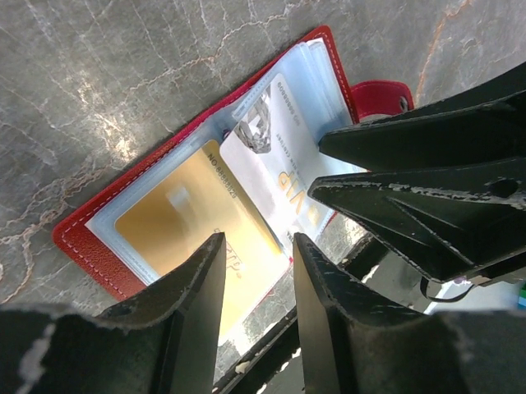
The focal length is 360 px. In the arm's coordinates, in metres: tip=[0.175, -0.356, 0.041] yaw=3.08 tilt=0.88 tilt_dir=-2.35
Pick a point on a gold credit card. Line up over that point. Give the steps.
Gold credit card: pixel (196, 205)
Spot straight below the gripper: (230, 228)
Offset right in the image ≈ -0.017 m
Offset up in the image ≈ 0.015 m
Image right, in the arm's axes = (cos(yaw), sin(yaw)) = (cos(3.08), sin(3.08)) = (-0.998, 0.062)
Image up, in the arm's axes = (-sin(yaw), cos(yaw)) = (-0.062, -0.998)
Move = offset right × image right + offset up × image up = -0.017 × (-0.998, 0.062) + 0.015 × (-0.062, -0.998) = (0.016, -0.016) m
New position = tip + move = (0.175, -0.356) + (0.016, -0.016) = (0.191, -0.372) m
Length of the move = √(0.016² + (-0.016)²) = 0.023 m
Lined up to begin with (within 0.02 m)? 0.023 ≥ 0.02, so no
